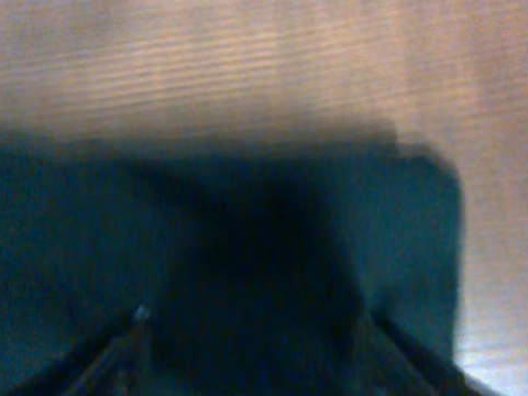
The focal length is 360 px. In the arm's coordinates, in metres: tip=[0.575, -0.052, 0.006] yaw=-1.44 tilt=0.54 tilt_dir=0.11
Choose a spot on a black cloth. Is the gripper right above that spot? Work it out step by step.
Black cloth: at (33, 242)
Where the gripper would land: (250, 325)
Offset right in the picture: about -0.061 m
Offset up in the picture: about 0.022 m
Picture right, in the arm's axes = (cos(yaw), sin(yaw)) = (cos(-1.44), sin(-1.44)) = (0.130, -0.991)
Picture up, in the arm's axes = (-sin(yaw), cos(yaw)) = (0.991, 0.130)
Move = offset right * picture right + offset up * picture up = -0.061 * (0.130, -0.991) + 0.022 * (0.991, 0.130) = (0.014, 0.063) m
Goal = tip + move = (0.575, -0.052) + (0.014, 0.063) = (0.589, 0.011) m
Distance to move = sqrt(0.014^2 + 0.063^2) = 0.065 m
Lined up (within 0.02 m)? 0.065 >= 0.02, so no
